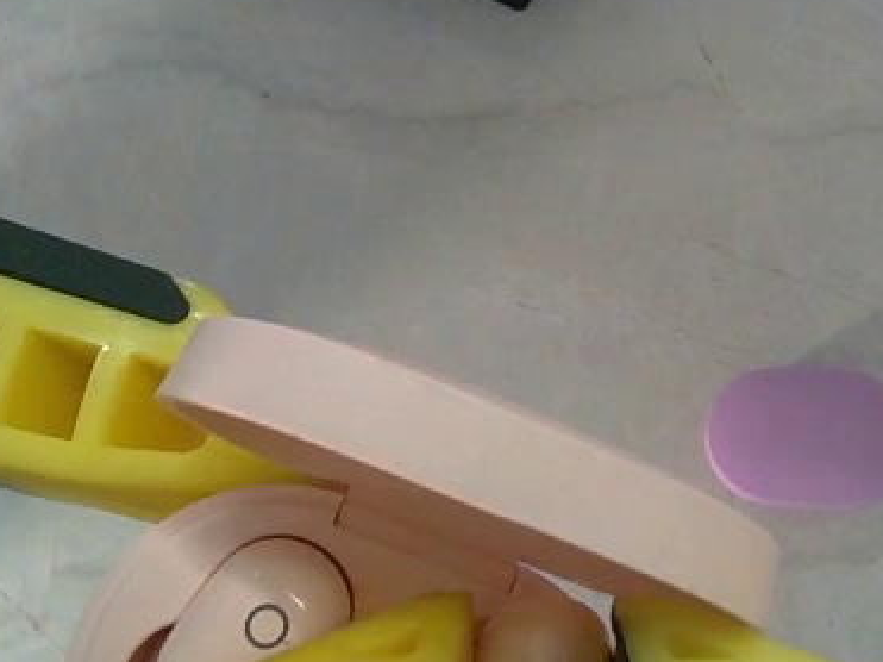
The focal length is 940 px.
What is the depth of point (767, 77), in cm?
33.9
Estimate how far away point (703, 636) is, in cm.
7.9
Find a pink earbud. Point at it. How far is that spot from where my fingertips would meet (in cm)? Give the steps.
Where the fingertips would meet: pixel (544, 644), depth ≈ 9.3 cm
Pink earbud: pixel (279, 596), depth ≈ 9.0 cm
Forward = object depth − fingertip depth = 9.0 − 9.3 = -0.3 cm
Right of the fingertips ≈ -2.6 cm
Down from the fingertips ≈ -0.6 cm
Straight-line distance = √(forward² + right² + down²) = √((-0.3)² + (-2.6)² + (-0.6)²) = 2.7 cm
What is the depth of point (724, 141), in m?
0.333
